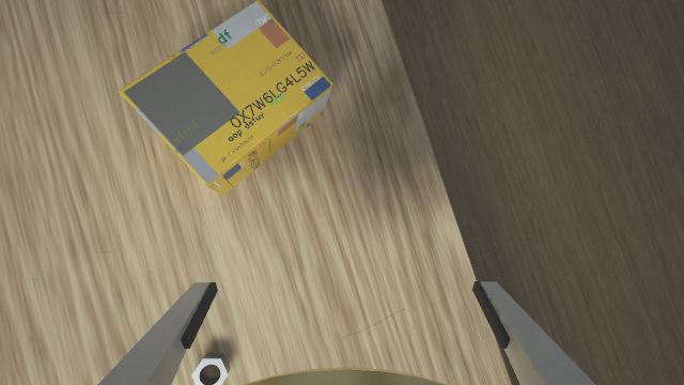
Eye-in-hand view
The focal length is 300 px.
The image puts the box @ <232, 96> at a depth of 146 mm.
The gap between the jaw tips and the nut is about 96 mm.
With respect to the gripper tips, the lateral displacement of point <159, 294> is 102 mm to the left.
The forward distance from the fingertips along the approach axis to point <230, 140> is 48 mm.
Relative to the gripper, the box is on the left.
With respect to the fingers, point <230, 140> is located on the left.
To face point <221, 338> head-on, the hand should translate 69 mm to the left and 64 mm down.
